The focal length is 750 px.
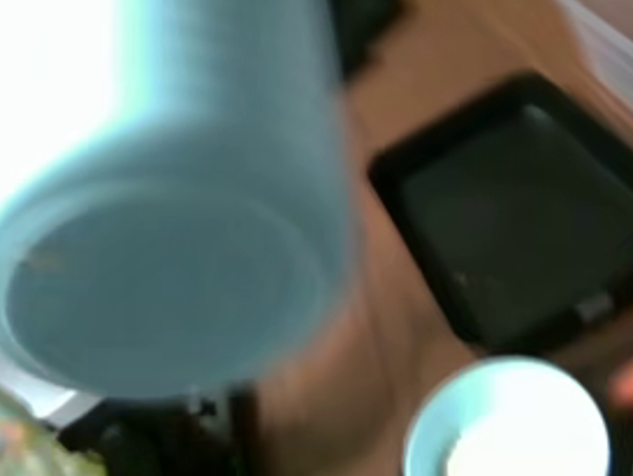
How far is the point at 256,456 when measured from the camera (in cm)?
59.5

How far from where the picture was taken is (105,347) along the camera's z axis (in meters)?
0.119

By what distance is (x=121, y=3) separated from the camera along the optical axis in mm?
108

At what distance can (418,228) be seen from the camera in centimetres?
67.9

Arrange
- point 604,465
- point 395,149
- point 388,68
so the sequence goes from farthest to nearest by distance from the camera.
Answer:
point 388,68 → point 395,149 → point 604,465

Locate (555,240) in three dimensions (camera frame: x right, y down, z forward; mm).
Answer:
(187, 1, 595)

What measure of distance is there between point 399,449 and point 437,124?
12.50 inches

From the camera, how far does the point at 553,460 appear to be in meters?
0.068

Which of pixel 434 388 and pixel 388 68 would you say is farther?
pixel 388 68

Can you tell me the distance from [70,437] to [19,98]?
1.355ft

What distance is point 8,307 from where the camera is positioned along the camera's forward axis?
11.0cm

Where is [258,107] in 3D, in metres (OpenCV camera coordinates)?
(-0.008, -0.017, 0.098)

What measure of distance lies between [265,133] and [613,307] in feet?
1.550

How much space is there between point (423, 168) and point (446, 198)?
5.6cm

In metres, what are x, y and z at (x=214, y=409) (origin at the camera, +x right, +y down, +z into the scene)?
(-0.079, 0.132, 0.589)

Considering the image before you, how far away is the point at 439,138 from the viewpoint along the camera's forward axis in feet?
2.370

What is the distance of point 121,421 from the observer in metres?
0.478

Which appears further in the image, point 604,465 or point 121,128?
point 121,128

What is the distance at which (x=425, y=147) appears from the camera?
726mm

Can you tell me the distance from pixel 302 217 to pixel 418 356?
1.631 feet

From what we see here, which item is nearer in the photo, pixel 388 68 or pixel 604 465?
pixel 604 465

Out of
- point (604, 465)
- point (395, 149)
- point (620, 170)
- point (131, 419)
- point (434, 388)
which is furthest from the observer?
point (395, 149)

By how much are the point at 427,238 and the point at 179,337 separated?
56.1 cm
